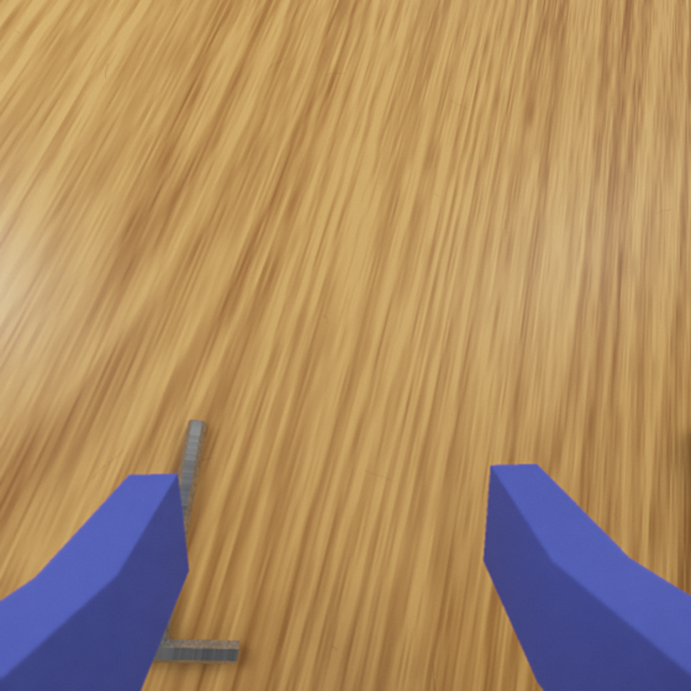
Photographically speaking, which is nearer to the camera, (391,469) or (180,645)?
(180,645)

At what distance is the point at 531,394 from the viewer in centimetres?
18.2

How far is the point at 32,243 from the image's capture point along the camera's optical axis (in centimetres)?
15.4

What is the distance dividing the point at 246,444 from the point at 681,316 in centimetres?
19.8

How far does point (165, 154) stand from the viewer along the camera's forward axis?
0.174 m

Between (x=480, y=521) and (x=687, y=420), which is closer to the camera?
(x=480, y=521)

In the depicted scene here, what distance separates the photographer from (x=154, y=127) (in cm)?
17.6

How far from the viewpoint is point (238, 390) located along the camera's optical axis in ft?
0.512

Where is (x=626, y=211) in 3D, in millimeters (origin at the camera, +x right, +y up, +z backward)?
(132, 63, -222)

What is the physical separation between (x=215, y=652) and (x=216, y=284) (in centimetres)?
11.2

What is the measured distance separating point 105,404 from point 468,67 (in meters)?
0.216

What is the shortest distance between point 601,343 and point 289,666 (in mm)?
166

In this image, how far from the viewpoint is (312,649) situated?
5.51 inches

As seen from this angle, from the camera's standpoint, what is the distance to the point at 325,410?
0.529 ft

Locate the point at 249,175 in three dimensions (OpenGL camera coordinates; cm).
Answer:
(-3.6, 6.5, -18.0)

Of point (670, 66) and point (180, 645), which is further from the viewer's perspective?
point (670, 66)

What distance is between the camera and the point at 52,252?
0.155 meters
